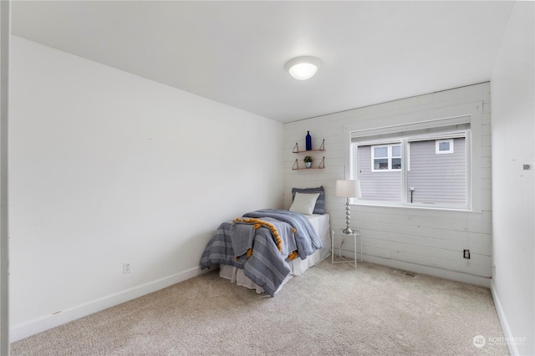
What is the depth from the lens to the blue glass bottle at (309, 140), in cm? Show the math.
Edge pixels: (308, 130), (308, 150)
Actual span parallel to the image plane ≈ 35.8 cm
Apparent span = 150 - 130 = 20 px
Focal length ≈ 240 px
Distance = focal length × actual span / apparent span = 240 × 35.8 / 20 = 429.6 cm
